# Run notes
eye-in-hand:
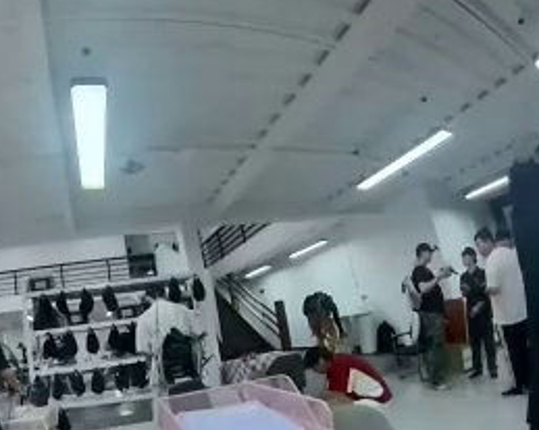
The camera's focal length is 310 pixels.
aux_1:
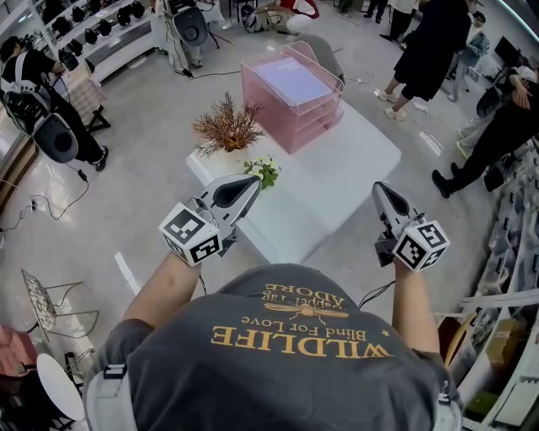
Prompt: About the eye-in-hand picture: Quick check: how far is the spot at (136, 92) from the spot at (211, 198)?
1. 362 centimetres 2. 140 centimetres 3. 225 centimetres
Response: 3. 225 centimetres

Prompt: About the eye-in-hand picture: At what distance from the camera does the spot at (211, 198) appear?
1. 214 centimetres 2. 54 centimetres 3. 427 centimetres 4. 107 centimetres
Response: 3. 427 centimetres

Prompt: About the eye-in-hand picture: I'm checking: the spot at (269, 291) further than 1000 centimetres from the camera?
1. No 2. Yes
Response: 1. No

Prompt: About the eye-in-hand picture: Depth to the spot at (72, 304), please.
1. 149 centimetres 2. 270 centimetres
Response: 2. 270 centimetres

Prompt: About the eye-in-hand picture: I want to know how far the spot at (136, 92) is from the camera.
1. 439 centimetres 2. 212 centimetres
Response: 2. 212 centimetres

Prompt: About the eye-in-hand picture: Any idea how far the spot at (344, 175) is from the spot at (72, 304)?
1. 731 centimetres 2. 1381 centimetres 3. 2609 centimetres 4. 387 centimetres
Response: 4. 387 centimetres

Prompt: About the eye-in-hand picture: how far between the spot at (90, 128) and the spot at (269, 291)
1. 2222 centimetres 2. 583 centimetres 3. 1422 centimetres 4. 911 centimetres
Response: 2. 583 centimetres

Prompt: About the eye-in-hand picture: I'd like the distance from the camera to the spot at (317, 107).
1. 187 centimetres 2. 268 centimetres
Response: 2. 268 centimetres

